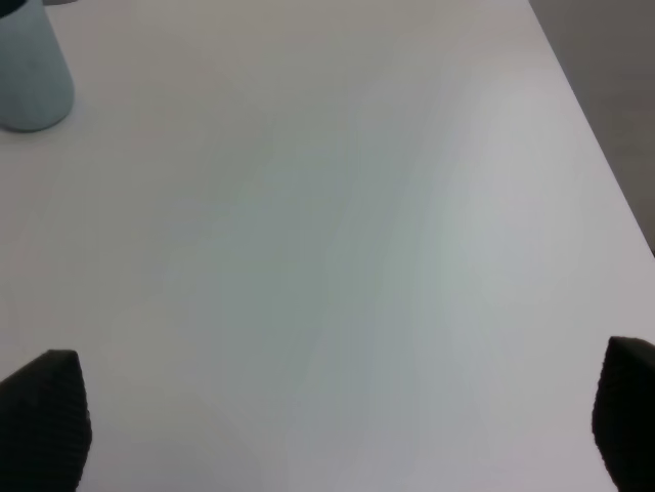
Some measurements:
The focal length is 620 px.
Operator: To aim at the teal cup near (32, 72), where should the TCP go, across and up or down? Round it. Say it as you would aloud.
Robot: eight inches left, one inch up
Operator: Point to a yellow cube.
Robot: no yellow cube visible
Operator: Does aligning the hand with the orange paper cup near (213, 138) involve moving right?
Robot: no orange paper cup in view
